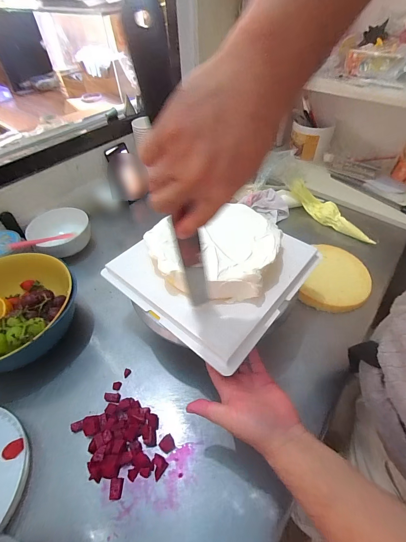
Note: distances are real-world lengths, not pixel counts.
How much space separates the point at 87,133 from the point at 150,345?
584 mm

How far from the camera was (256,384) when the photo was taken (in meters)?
0.35

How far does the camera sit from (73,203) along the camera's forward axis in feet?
2.46

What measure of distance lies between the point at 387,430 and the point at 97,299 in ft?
1.81

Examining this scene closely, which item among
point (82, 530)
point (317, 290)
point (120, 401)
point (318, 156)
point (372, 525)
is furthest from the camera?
point (318, 156)

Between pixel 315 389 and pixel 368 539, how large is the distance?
246 mm

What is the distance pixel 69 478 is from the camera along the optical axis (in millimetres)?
385

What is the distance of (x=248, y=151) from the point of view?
0.19 metres

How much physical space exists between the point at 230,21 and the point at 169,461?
1.54 meters

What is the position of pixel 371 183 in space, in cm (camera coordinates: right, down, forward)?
(54.7, -28.6, 85.6)

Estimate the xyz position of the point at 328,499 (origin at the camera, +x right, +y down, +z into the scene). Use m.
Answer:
(0.116, 0.211, 0.243)

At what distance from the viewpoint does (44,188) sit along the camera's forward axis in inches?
26.47

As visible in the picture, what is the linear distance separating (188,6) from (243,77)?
48.07 inches

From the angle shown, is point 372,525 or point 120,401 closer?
point 372,525

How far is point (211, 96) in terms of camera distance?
17.4 cm

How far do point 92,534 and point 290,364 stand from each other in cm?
37.7

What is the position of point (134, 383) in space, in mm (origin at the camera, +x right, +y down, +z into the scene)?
(-123, 202, 471)

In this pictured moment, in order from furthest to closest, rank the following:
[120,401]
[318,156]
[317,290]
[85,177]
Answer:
[318,156] > [85,177] > [317,290] > [120,401]

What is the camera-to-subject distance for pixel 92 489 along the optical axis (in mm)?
375

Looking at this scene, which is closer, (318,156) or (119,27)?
(119,27)

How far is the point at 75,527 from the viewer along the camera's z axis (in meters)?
0.34

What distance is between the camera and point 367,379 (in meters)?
0.36

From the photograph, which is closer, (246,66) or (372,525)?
(246,66)
